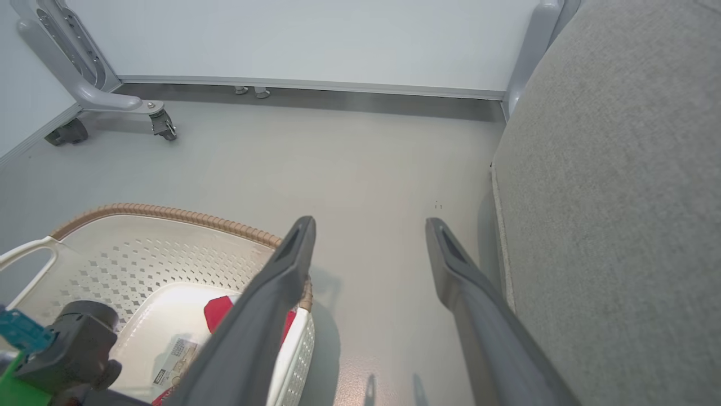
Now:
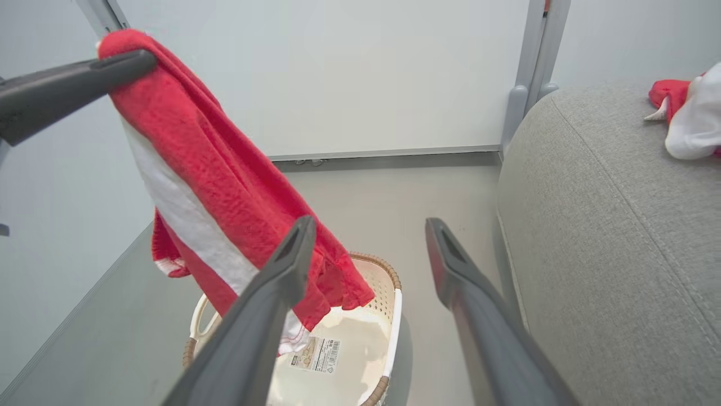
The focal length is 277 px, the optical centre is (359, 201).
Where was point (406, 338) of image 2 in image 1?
[332, 360]
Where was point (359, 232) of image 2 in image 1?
[298, 192]
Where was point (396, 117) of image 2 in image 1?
[368, 32]
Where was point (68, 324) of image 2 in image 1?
out of view
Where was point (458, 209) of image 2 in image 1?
[437, 174]
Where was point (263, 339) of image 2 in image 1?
on the gripper
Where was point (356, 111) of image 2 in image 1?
[311, 16]
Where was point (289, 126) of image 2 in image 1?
[217, 32]
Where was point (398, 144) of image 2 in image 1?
[369, 76]
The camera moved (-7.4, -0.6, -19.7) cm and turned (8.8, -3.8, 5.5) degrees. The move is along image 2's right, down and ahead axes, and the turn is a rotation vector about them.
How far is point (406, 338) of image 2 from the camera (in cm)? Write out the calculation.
Match in image 1: (332, 360)
Lens distortion: small
Corrected for the turn = (332, 360) rotated by (-8.8, 3.8, -5.5) degrees = (368, 423)
Shift in y = 423 − 338 = 85 px
Pixels from centre = 423 − 201 = 222 px
Depth = (focal length × move down − pixels from centre × move ahead) / shift = (277 × (-0.6) − 222 × (-19.7)) / 85 = (-166.2 − (-4373.4)) / 85 = 4207.2 / 85 = 49.5 cm
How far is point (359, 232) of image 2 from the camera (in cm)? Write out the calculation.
Match in image 1: (298, 192)
Lens distortion: small
Corrected for the turn = (298, 192) rotated by (-8.8, 3.8, -5.5) degrees = (318, 240)
Shift in x = 318 − 359 = -41 px
Pixels from centre = 318 − 359 = -41 px
Depth = (focal length × move right − pixels from centre × move ahead) / shift = (277 × (-7.4) − (-41) × (-19.7)) / (-41) = (-2049.8 − 807.7) / (-41) = -2857.5 / (-41) = 69.7 cm
